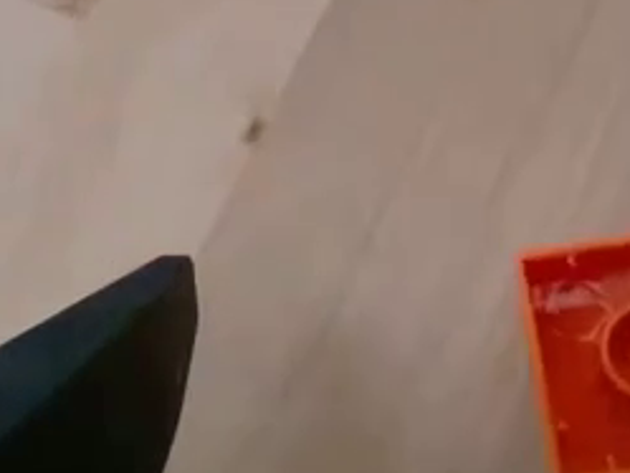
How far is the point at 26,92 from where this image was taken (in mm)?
167

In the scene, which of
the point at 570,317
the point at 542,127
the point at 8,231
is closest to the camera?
the point at 570,317

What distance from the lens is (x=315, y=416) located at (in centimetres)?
14.0

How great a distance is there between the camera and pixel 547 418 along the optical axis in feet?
0.374

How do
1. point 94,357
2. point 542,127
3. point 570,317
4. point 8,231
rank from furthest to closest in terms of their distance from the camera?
point 8,231, point 542,127, point 570,317, point 94,357

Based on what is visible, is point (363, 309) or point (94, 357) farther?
point (363, 309)

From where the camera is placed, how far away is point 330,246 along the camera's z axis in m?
0.145

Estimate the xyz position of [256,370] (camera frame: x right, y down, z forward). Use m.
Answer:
(-0.010, 0.023, 0.144)

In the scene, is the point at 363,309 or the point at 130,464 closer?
the point at 130,464

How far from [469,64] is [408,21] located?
0.047 feet

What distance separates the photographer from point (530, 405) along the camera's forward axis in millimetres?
132

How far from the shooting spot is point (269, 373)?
0.143 metres

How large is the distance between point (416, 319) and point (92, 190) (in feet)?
0.218

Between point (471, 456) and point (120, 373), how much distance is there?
0.067m

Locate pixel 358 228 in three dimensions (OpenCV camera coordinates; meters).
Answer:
(0.008, -0.002, 0.144)

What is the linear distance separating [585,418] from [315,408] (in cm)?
4.6

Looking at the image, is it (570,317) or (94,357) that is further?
(570,317)

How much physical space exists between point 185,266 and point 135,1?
77 mm

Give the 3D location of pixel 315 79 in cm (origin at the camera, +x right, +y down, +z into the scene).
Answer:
(0.0, -2.9, 15.1)

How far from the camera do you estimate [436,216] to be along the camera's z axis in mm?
141

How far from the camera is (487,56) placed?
0.144 metres

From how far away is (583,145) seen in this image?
0.137 meters

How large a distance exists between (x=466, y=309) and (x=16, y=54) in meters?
0.105
